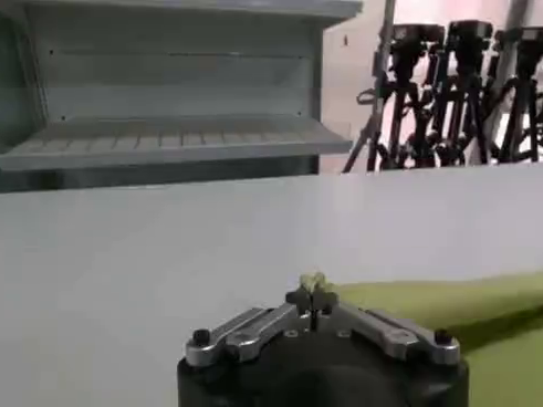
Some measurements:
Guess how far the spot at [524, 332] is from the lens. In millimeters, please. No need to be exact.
256

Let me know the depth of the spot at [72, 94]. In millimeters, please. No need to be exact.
1170

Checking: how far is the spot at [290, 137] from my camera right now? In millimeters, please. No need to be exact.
1077

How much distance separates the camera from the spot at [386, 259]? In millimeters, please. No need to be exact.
357

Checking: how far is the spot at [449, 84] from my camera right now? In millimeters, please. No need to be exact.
1194

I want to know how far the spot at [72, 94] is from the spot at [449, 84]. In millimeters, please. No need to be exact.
1220

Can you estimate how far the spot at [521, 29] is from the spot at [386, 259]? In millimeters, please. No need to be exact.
1406

